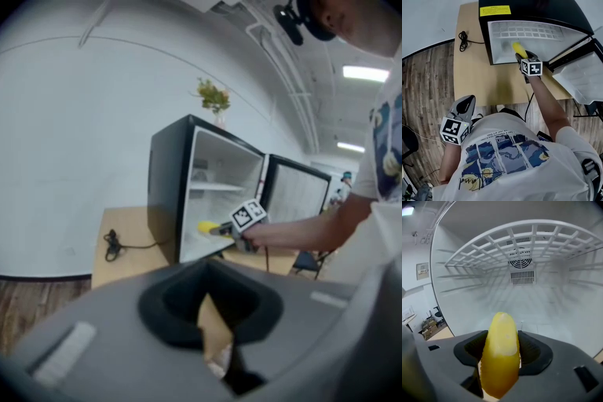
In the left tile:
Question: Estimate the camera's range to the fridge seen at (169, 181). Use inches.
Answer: 12.9 in.

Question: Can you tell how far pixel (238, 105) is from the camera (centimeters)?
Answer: 123.2 cm.

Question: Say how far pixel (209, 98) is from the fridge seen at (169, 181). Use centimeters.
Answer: 44.3 cm.

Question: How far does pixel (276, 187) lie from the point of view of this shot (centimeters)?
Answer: 47.8 cm.

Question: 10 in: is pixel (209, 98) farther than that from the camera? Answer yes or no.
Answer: Yes.

